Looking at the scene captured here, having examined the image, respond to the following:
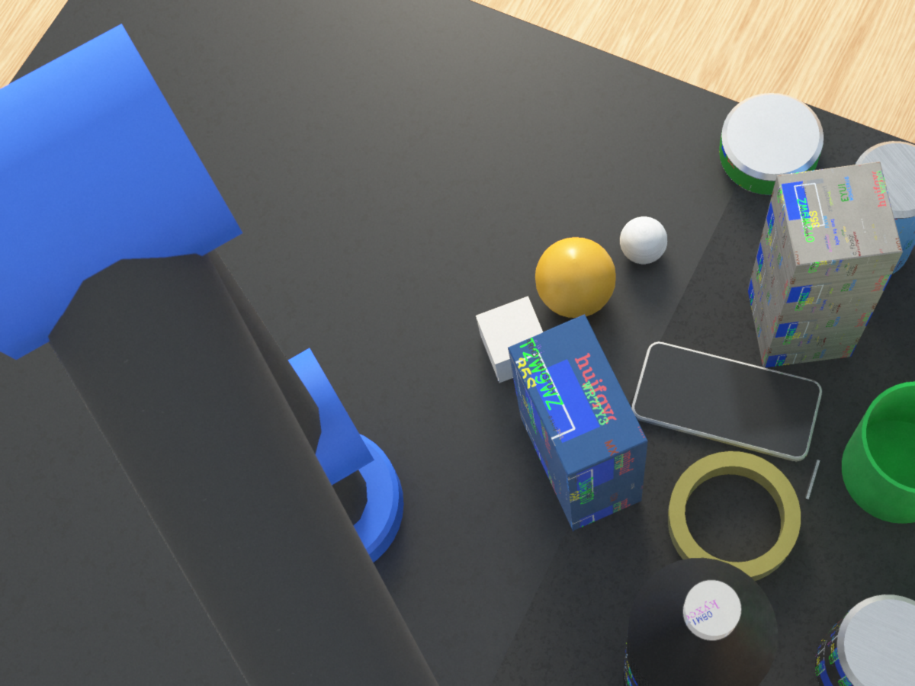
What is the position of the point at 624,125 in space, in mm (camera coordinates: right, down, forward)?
(149, -195, 1184)

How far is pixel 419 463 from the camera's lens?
42.94 inches

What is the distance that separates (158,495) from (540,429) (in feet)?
1.614

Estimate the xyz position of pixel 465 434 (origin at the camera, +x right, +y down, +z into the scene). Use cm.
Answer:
(0.7, 7.5, 109.6)

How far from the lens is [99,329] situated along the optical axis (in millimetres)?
476

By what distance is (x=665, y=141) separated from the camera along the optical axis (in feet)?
3.853

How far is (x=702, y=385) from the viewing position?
1.080m

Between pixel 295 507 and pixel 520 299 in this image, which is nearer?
pixel 295 507

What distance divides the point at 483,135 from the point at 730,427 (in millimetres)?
347

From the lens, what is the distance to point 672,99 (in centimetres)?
118.9

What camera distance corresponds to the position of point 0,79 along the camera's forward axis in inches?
80.95

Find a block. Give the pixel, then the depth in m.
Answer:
(506, 332), 1.075 m

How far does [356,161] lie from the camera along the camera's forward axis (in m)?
1.199

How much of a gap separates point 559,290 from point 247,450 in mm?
604

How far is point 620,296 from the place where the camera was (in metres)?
1.126

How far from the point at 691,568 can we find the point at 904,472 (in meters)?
0.333

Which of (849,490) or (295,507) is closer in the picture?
(295,507)

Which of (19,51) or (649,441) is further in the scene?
(19,51)

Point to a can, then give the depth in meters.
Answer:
(769,141), 1.123 meters
